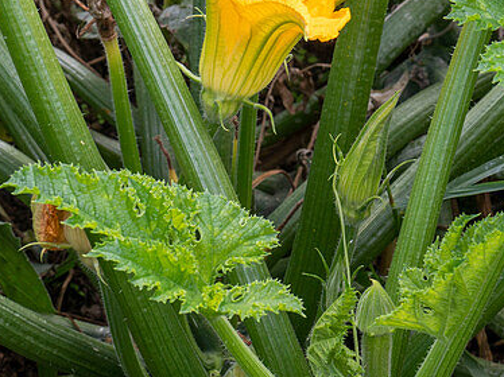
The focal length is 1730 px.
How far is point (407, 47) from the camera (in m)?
1.064
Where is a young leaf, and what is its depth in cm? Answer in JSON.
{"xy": [165, 236], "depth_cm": 70.1}
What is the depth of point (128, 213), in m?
0.698
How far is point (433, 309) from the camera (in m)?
0.699
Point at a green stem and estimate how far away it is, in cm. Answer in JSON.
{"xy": [468, 57], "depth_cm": 80.6}
